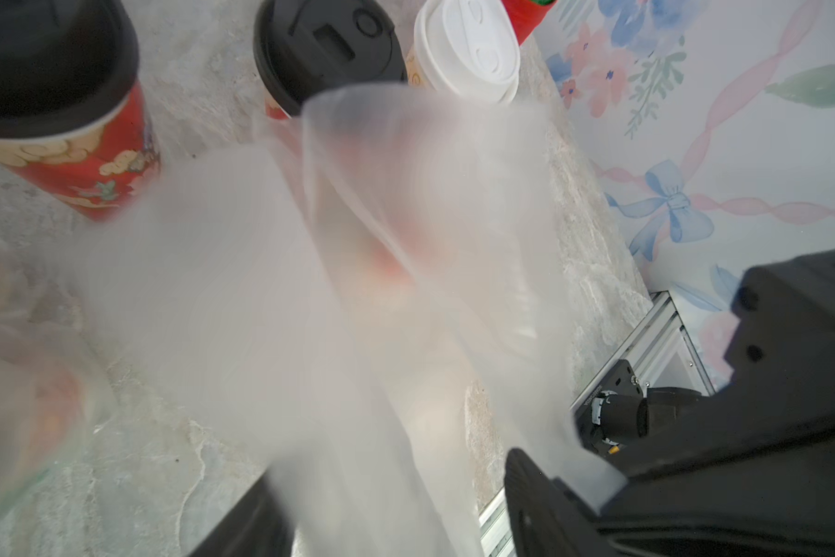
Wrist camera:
From the end effector fingertips to the black-lidded cup at (x=324, y=43) it is 19.0cm.
In the wrist camera view, aligning the jaws with the white-lidded cup at (x=463, y=59) takes a move of 3.7cm right and 12.0cm up.
The gripper's remaining advance to be level with the white-lidded cup at (x=463, y=59) is 18.9cm.
